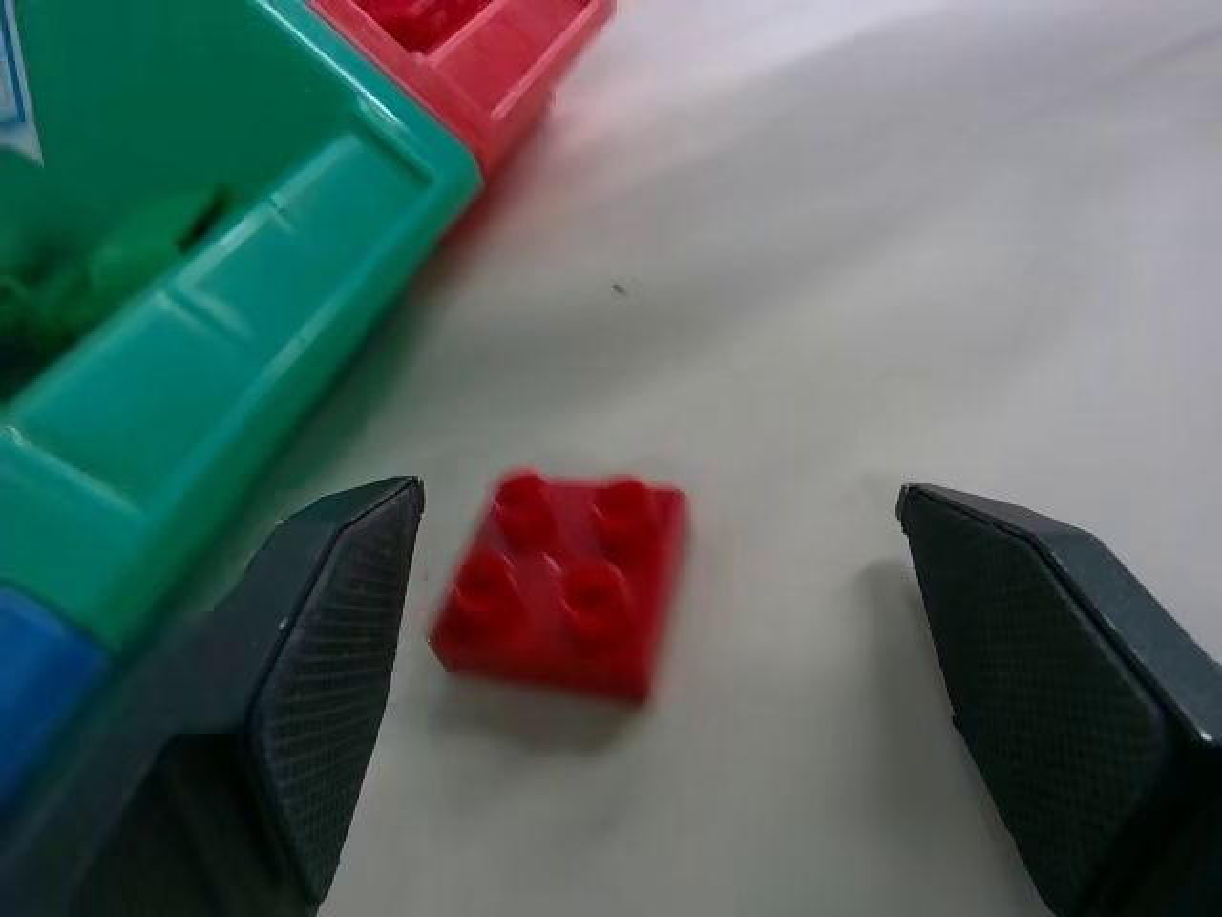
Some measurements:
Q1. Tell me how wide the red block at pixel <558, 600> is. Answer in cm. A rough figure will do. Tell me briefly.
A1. From the image, the width of the red block at pixel <558, 600> is estimated at 3cm.

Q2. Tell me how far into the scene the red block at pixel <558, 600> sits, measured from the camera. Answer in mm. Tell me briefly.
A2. Relative to the camera, the red block at pixel <558, 600> sits at a depth of 105mm.

